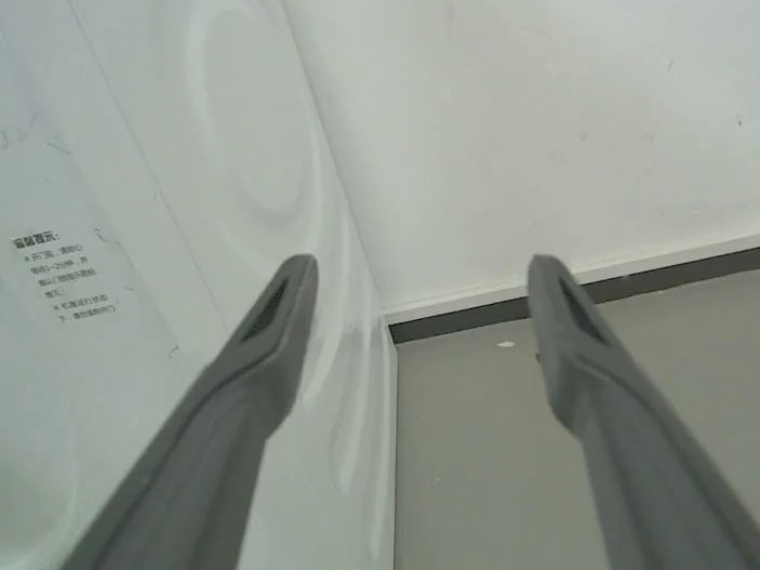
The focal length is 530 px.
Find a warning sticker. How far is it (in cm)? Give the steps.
Location: (56, 263)
Edge pixels: (40, 233), (90, 317)
Size in pixels = sqrt((90 - 40)**2 + (317 - 233)**2) = 98 px
Real size ~ 4.5 cm
Depth = focal length * real size / size in pixels = 530 * 4.5 / 98 = 24.3 cm
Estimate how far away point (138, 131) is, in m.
0.275
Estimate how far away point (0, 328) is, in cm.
28.3
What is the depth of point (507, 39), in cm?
69.3
